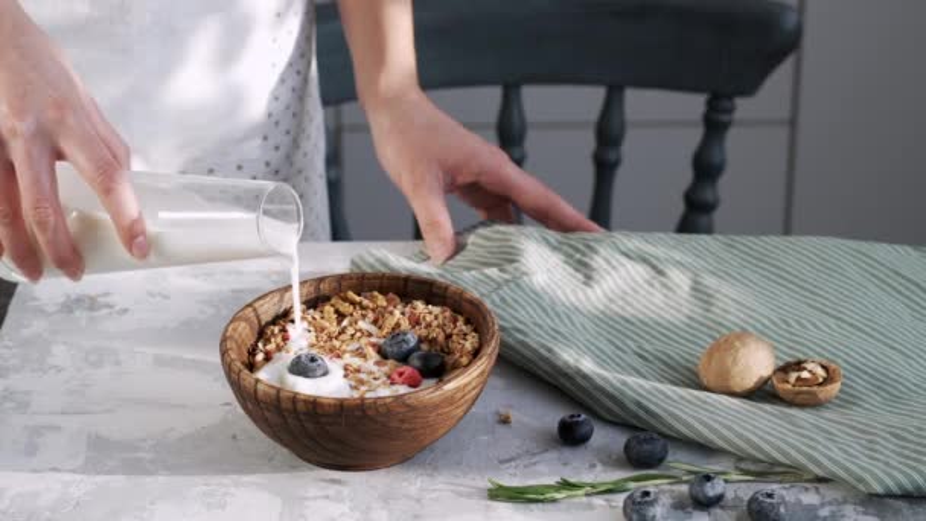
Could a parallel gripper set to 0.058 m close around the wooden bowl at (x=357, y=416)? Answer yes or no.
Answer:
No.
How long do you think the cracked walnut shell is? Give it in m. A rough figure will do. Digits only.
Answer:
0.04
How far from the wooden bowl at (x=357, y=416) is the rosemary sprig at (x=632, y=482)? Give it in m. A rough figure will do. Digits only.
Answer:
0.15
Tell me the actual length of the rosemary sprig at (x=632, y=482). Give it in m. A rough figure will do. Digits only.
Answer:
0.17
